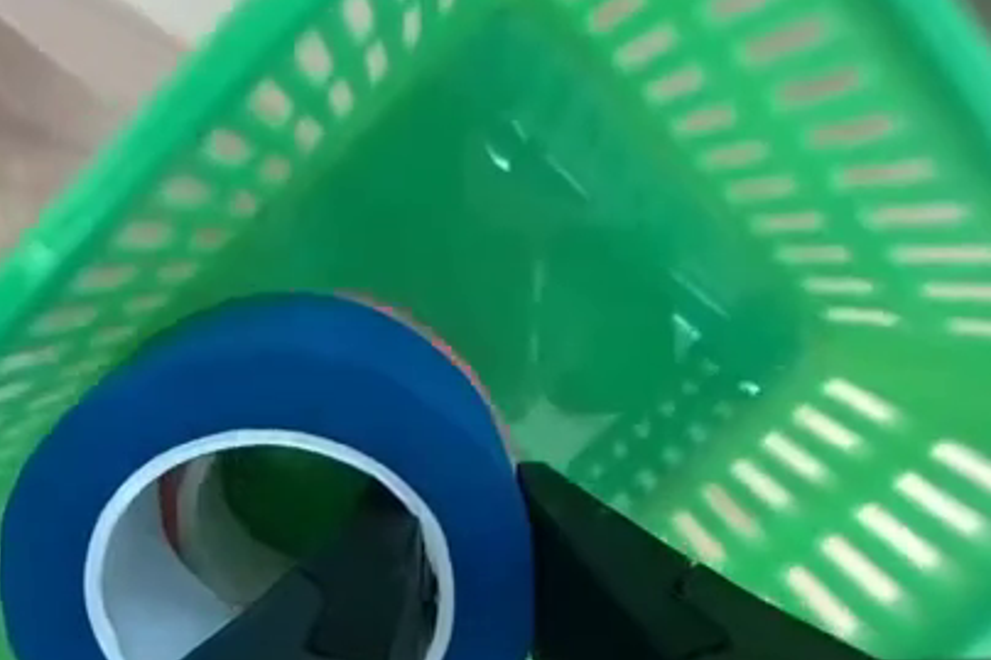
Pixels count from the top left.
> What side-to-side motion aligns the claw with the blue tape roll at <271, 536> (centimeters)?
3.4 centimetres left
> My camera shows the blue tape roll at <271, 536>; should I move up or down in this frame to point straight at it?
Down
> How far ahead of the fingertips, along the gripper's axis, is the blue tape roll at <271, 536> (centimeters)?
2.0 centimetres
